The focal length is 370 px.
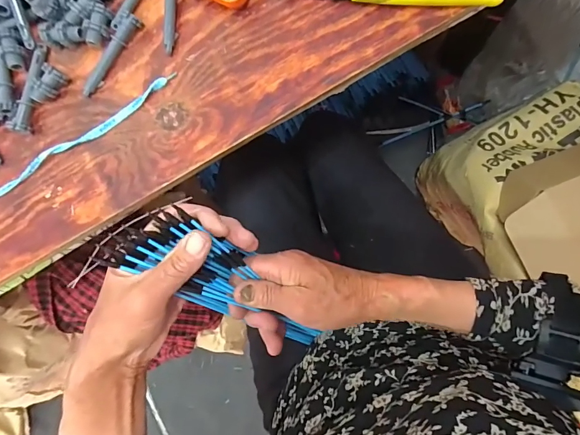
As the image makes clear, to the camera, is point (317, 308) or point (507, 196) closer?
point (317, 308)

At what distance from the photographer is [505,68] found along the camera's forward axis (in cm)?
94.7

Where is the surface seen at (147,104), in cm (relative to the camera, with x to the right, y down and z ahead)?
(-14.4, -11.5, 38.3)

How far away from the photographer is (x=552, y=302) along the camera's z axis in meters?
0.287

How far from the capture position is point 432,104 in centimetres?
105.5

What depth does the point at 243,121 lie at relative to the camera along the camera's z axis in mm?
365

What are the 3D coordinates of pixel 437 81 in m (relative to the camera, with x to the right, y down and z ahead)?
(0.428, -0.396, 1.030)

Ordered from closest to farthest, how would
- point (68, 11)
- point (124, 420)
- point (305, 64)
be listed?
point (124, 420), point (305, 64), point (68, 11)

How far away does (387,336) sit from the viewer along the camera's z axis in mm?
405

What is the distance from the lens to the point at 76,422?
0.285 m

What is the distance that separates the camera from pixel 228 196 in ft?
1.856

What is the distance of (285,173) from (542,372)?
38.0cm

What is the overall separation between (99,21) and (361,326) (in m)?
0.429

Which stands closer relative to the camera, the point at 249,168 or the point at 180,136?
the point at 180,136

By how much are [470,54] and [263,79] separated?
0.856 m

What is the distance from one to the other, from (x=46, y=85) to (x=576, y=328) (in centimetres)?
53.2

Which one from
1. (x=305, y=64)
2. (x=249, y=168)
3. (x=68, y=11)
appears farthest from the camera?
(x=249, y=168)

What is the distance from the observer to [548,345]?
28.3 cm

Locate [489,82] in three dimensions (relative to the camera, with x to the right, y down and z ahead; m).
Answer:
(0.564, -0.381, 0.991)

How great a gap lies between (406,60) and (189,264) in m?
0.899

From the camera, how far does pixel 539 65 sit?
35.61 inches

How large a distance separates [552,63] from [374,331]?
95.6cm

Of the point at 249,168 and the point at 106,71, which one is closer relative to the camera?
the point at 106,71
